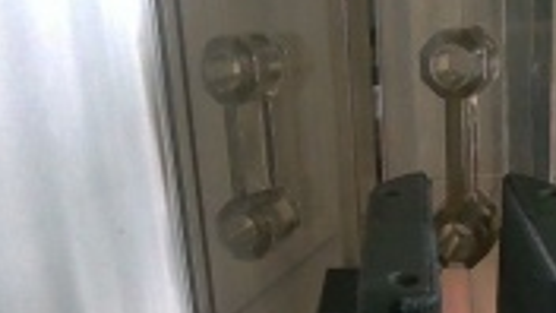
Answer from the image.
<question>what is distance of point (11, 235) to the camera
In centimeters, please.</question>
<answer>9.9</answer>
<question>What is the distance between point (11, 235) and point (191, 131), measured point to point (centimeters)?</question>
<answer>3.7</answer>
<question>How far off is point (295, 45) from whoever took this picture (centimeters)?</question>
<answer>11.4</answer>
